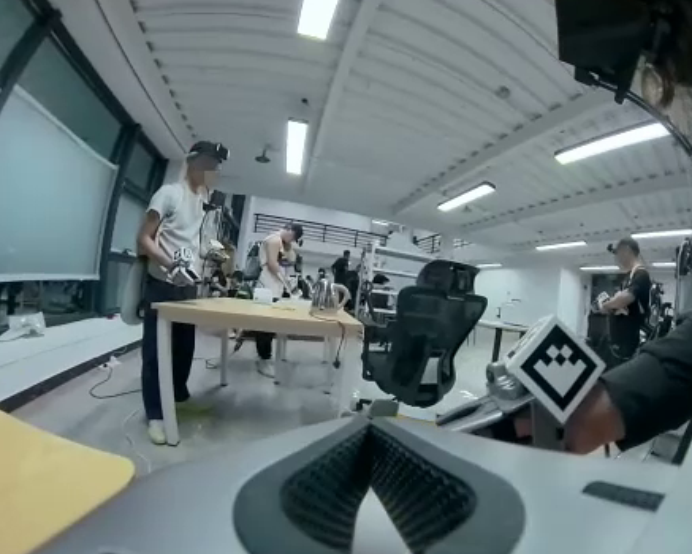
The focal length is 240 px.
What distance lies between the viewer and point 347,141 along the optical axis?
3.079m

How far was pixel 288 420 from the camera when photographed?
1429mm

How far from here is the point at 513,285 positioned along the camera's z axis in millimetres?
5220

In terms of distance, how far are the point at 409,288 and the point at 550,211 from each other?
4.235 meters

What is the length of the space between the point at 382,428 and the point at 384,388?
1.289 m

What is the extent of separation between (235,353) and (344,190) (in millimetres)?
3516

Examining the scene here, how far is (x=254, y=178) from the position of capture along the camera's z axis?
4.467 m

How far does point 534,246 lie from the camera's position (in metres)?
4.803

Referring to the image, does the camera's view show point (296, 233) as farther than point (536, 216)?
No

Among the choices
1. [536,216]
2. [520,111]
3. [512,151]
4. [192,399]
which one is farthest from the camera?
[536,216]

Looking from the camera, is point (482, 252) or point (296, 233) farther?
point (482, 252)

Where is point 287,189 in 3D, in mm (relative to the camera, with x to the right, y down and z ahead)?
(-1184, -1773, 4724)

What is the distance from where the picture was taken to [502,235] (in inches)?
195.53

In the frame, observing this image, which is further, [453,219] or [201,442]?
[453,219]

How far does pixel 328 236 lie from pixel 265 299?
12.703 feet

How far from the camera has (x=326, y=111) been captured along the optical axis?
226.4 centimetres

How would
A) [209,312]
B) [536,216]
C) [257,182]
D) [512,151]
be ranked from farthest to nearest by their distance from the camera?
[257,182]
[536,216]
[512,151]
[209,312]

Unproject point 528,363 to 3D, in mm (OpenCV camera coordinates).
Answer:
(144, 66, 150)

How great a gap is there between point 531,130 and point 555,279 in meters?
4.111

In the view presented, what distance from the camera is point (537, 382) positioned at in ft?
0.461

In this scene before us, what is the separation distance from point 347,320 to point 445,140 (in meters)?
2.755

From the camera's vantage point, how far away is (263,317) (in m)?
1.047

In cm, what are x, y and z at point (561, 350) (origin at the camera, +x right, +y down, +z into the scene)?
(17.3, 5.6, 14.3)
